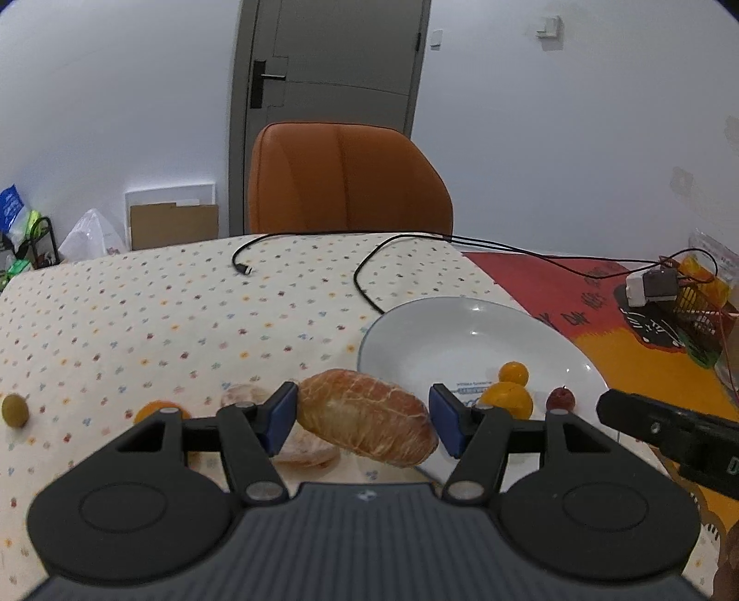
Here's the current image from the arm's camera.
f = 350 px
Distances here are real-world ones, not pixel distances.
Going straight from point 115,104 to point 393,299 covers 158.6 cm.
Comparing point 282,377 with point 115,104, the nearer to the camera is point 282,377.
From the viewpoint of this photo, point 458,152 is 126.1 cm away.
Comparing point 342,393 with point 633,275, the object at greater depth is point 633,275.
